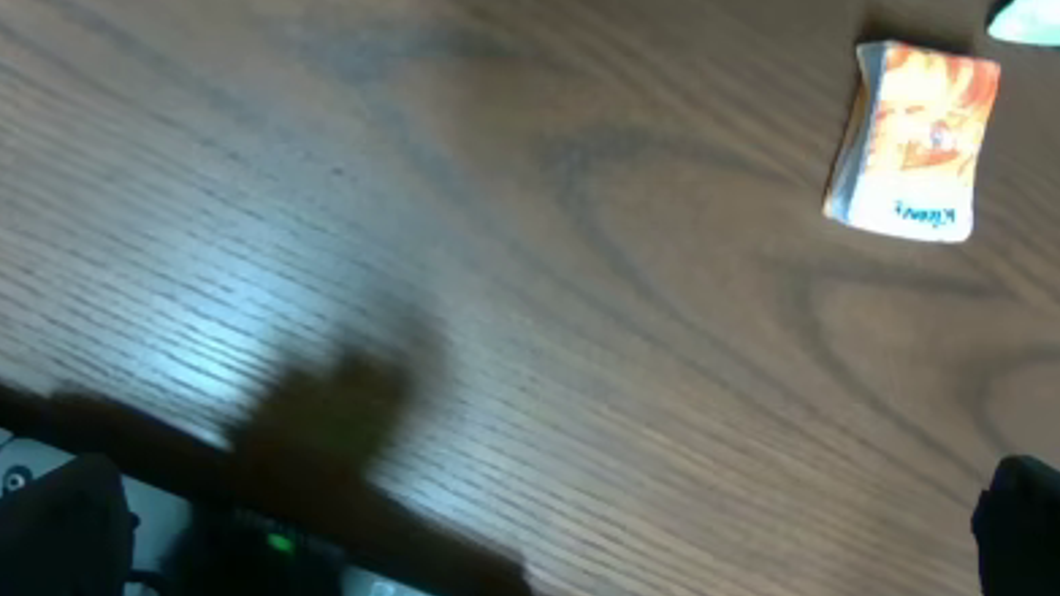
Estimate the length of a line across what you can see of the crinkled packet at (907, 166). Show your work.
Physical size ~ 7.1 cm
Edges: (894, 234), (931, 53)
Size in the image = sqrt((931 - 894)**2 + (234 - 53)**2) = 185 px
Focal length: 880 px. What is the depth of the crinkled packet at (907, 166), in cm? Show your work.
Distance from the camera = focal length * physical size / size in the image = 880 * 7.1 / 185 = 33.8 cm
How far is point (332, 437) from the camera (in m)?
0.34
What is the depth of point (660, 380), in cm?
36.2
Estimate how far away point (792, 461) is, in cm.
37.4
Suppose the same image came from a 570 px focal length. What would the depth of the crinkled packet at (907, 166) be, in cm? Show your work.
Distance from the camera = focal length * physical size / size in the image = 570 * 7.1 / 185 = 21.9 cm
